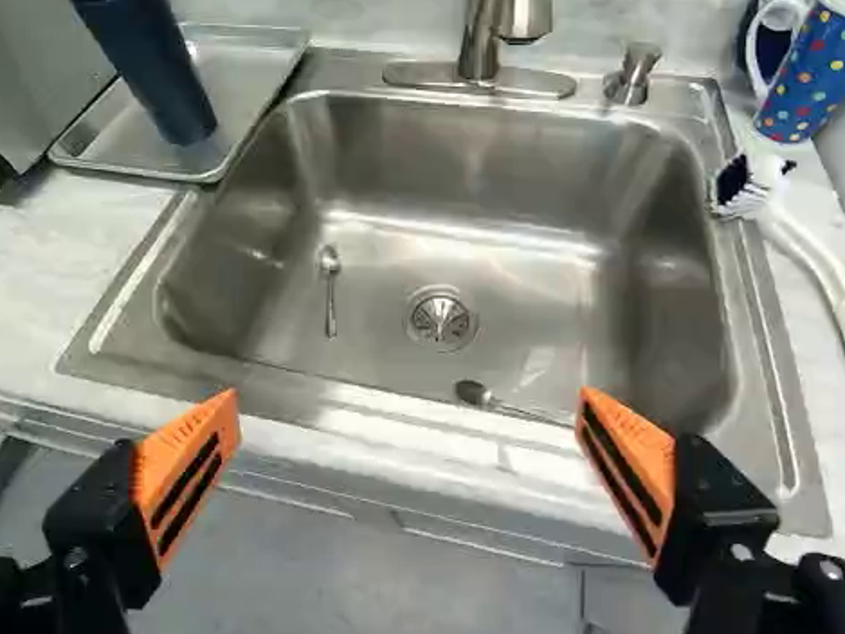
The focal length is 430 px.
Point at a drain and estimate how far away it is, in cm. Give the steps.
Pixel: (436, 321)
Edges: (408, 305), (475, 331)
Apparent size = √((475 - 408)² + (331 - 305)²) = 72 px
Actual size ≈ 10.8 cm
Depth = focal length · actual size / apparent size = 430 · 10.8 / 72 = 64.5 cm
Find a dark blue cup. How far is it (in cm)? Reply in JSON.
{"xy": [121, 4], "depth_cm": 40.1}
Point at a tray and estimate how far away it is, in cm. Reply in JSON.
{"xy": [245, 63], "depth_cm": 63.7}
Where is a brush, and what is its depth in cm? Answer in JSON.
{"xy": [750, 186], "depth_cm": 40.0}
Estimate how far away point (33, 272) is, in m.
0.448
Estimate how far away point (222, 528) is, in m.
1.079
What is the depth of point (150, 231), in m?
0.470
